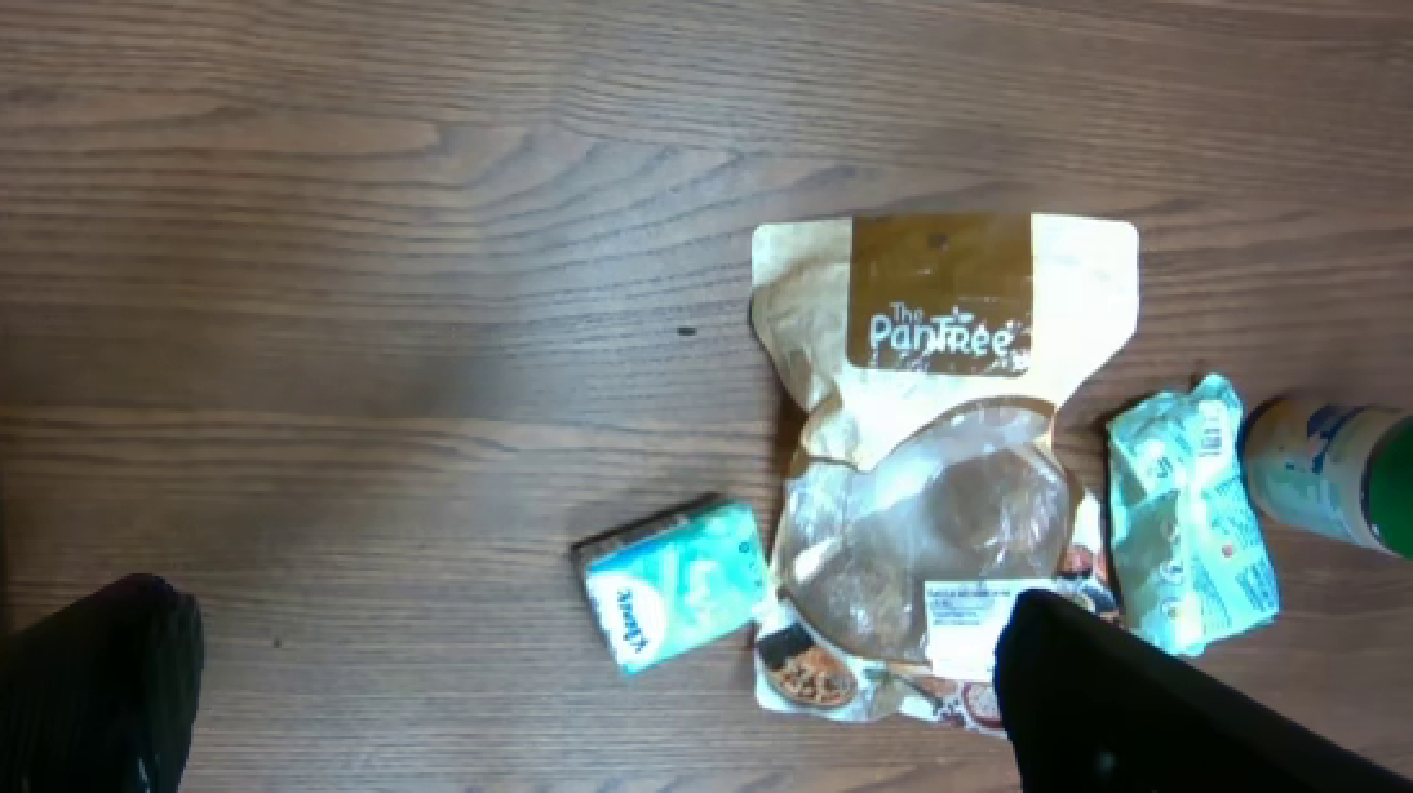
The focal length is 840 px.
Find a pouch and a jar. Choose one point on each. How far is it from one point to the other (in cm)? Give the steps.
Pouch: at (949, 471), depth ≈ 35.0 cm
Jar: at (1336, 471), depth ≈ 38.2 cm
Difference across the image ≈ 19.3 cm
Depth difference = 38.2 - 35.0 = 3.2 cm
Distance = sqrt(difference across the image^2 + depth difference^2) = sqrt(19.3^2 + 3.2^2) = 19.6 cm
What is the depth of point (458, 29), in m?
0.349
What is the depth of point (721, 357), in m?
0.376
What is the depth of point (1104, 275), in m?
0.331
